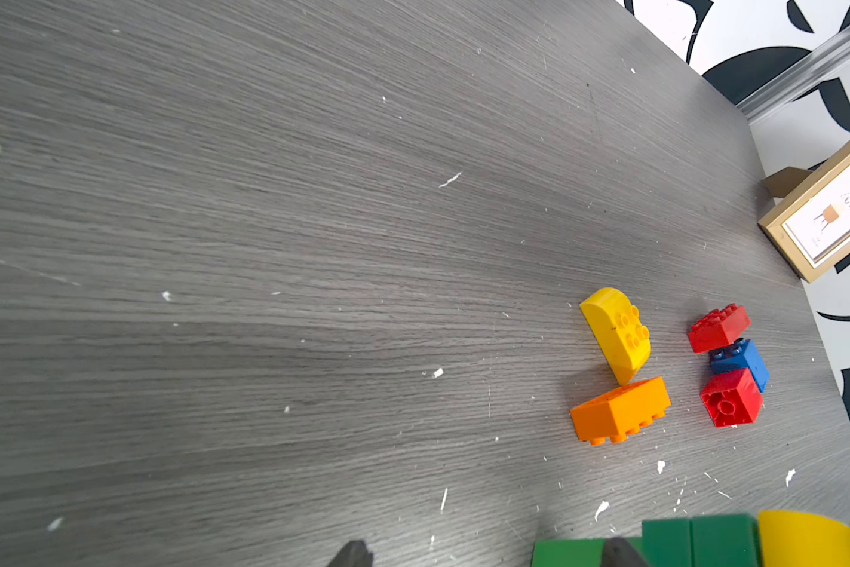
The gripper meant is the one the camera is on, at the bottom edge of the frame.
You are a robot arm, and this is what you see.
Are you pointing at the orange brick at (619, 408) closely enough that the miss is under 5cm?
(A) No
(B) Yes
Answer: A
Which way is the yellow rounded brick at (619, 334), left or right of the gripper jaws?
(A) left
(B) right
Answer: B
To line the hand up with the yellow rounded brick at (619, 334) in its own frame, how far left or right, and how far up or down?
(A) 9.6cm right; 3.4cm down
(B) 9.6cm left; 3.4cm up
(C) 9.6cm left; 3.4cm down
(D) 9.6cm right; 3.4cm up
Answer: A
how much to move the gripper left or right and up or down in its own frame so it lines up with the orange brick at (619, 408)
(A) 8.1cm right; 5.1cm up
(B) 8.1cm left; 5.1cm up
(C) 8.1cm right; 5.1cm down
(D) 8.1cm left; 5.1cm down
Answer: C
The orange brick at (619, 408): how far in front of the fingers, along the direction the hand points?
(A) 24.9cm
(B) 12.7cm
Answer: B
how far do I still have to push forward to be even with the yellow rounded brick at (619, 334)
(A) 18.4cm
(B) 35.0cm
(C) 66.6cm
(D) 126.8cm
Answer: A
